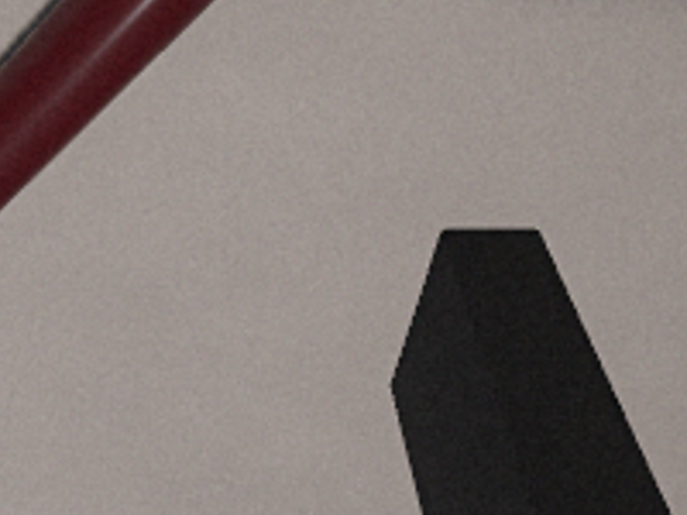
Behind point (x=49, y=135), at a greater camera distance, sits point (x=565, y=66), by 3 cm.
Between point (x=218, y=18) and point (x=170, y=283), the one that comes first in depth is point (x=218, y=18).
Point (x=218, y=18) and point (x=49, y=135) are 4 cm apart.
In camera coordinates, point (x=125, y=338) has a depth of 26 cm.
